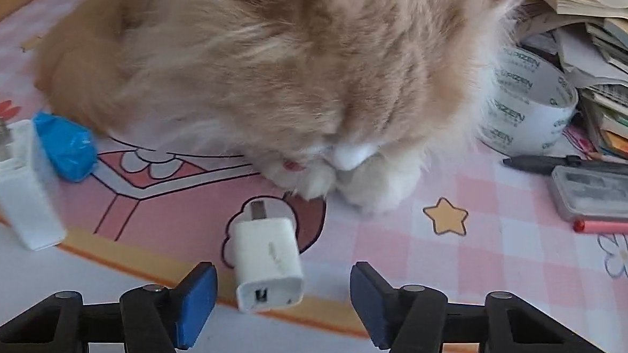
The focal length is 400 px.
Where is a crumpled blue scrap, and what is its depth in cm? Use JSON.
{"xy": [66, 151], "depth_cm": 18.9}
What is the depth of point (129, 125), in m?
0.240
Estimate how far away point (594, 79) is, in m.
0.209
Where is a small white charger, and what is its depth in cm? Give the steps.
Location: (267, 261)
Edges: (234, 258), (299, 253)
Size in the image = sqrt((299 - 234)^2 + (258 - 253)^2) = 65 px
Real size ≈ 2.5 cm
Distance = focal length * real size / size in the image = 400 * 2.5 / 65 = 15.4 cm
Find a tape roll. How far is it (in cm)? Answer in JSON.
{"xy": [531, 105], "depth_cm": 20.3}
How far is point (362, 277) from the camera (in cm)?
12.1
